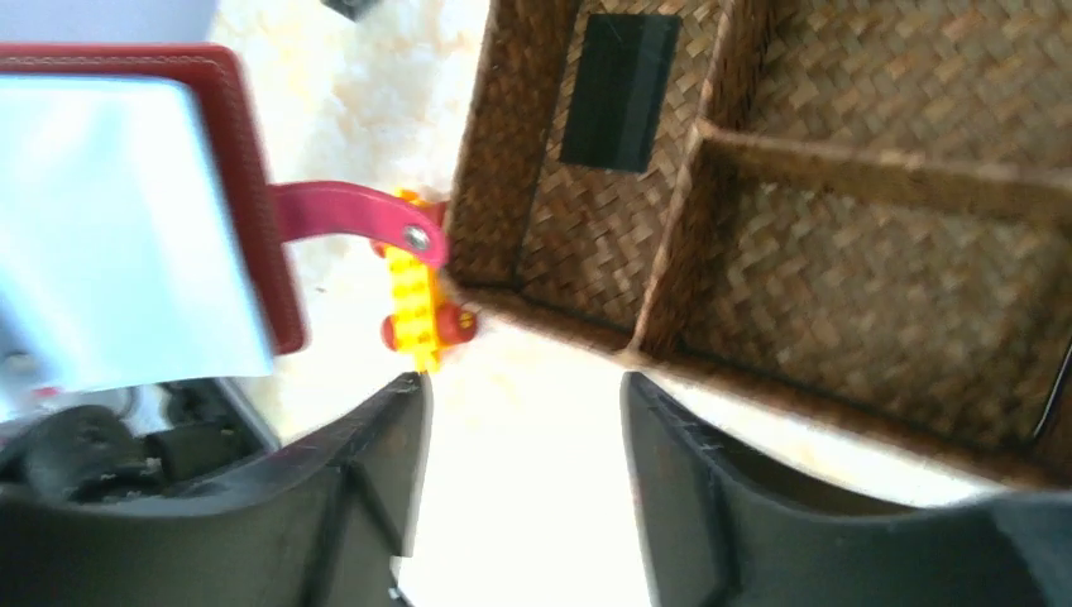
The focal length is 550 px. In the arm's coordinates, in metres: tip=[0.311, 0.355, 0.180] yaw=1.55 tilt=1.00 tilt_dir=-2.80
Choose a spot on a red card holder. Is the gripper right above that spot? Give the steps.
Red card holder: at (281, 214)
Spot straight below the gripper: (673, 356)
Error right in the image ~ -0.072 m
Error up in the image ~ 0.050 m
Image right, in the arm's axes = (cos(yaw), sin(yaw)) = (cos(1.55), sin(1.55)) = (0.021, 1.000)
Image up, in the arm's axes = (-sin(yaw), cos(yaw)) = (-1.000, 0.021)
Move = error right * image right + error up * image up = -0.072 * (0.021, 1.000) + 0.050 * (-1.000, 0.021) = (-0.052, -0.071) m
Target = tip + move = (0.311, 0.355) + (-0.052, -0.071) = (0.259, 0.284) m
Distance to move = sqrt((-0.052)**2 + (-0.071)**2) = 0.088 m
Lined up (within 0.02 m)? 0.088 >= 0.02, so no
